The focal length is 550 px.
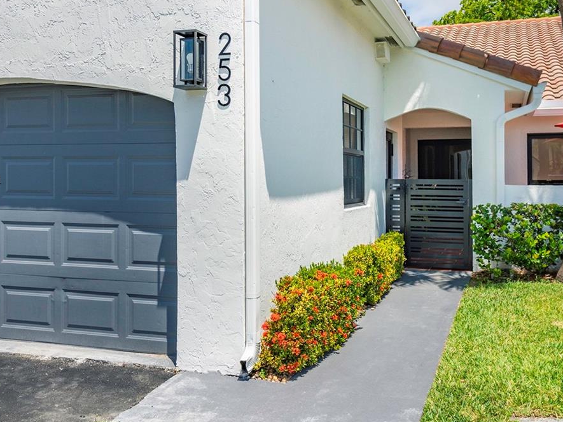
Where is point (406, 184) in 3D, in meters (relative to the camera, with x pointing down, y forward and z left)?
(-0.50, 10.14, -2.34)

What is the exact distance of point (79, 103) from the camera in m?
5.56

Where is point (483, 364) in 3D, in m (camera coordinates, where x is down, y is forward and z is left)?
(1.38, 4.95, -1.83)

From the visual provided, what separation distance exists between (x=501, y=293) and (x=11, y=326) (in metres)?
6.16

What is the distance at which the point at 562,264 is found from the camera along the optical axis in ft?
27.0

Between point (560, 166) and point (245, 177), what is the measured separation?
859cm

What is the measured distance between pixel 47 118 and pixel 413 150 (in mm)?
9027

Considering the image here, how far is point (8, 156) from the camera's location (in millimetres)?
5872

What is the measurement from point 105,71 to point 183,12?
0.93 m

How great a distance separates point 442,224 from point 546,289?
2.53 metres

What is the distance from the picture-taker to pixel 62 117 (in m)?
5.64

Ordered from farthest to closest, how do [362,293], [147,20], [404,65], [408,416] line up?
[404,65], [362,293], [147,20], [408,416]

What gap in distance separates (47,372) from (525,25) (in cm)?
1604

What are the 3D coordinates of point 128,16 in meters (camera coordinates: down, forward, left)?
(-1.79, 4.98, 1.39)

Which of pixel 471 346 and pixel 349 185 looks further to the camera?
pixel 349 185

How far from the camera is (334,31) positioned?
287 inches

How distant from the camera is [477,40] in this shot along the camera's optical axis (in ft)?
48.5

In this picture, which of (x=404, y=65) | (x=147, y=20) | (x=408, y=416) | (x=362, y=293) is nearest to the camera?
(x=408, y=416)

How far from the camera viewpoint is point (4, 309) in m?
6.00

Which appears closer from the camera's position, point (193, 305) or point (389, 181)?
point (193, 305)

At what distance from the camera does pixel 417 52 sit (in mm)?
9816

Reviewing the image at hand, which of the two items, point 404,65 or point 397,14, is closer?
point 397,14

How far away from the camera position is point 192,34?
15.3 feet
